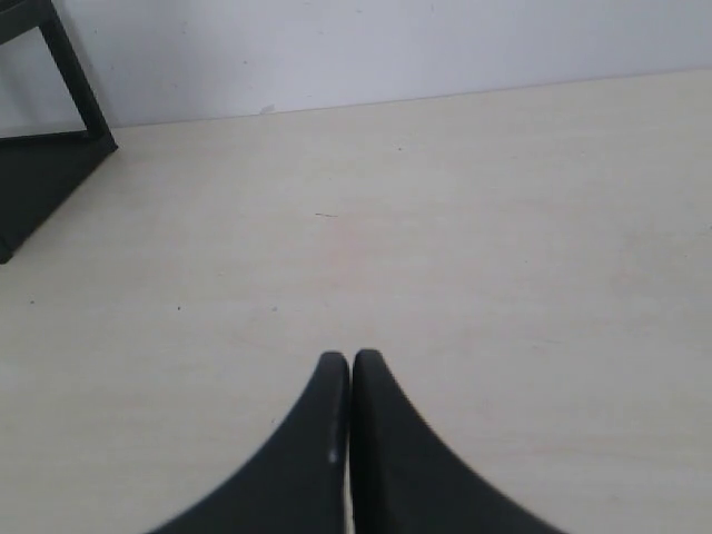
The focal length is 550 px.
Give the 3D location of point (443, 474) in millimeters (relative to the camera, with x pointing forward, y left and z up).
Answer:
(73, -12, -30)

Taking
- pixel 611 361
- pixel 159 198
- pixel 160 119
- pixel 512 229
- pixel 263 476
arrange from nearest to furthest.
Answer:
pixel 263 476
pixel 611 361
pixel 512 229
pixel 159 198
pixel 160 119

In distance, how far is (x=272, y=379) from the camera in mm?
351

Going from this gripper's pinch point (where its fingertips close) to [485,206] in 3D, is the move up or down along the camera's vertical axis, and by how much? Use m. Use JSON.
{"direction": "up", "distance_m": 0.065}

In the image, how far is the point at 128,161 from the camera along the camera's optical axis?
2.166 feet

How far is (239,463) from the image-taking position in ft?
1.005

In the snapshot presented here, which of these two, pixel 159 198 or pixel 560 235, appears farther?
pixel 159 198

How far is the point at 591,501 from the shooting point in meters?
0.260

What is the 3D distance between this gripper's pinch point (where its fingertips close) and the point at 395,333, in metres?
0.249

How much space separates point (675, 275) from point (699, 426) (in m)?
0.122

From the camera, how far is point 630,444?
28.0cm

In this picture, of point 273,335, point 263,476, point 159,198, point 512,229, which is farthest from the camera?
point 159,198

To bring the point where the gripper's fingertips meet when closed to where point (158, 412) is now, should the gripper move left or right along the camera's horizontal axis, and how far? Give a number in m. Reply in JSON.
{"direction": "left", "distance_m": 0.121}

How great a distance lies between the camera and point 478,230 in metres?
0.445

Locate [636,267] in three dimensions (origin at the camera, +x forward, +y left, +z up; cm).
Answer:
(38.3, -19.6, -1.6)

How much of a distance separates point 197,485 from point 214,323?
5.00 inches

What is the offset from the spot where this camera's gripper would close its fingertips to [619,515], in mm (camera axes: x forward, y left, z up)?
(133, -122, -92)

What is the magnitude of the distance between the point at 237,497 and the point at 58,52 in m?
0.675

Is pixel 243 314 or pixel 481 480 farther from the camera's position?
pixel 243 314

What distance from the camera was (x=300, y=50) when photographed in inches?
25.64

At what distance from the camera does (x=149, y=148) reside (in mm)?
681

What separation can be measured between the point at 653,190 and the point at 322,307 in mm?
288

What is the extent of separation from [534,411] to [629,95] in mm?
442

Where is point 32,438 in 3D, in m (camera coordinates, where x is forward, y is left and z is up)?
(0.342, 0.199, -0.120)

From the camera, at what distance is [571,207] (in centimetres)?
45.1

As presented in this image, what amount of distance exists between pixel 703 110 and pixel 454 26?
27.0cm

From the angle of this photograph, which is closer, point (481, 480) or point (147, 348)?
point (481, 480)
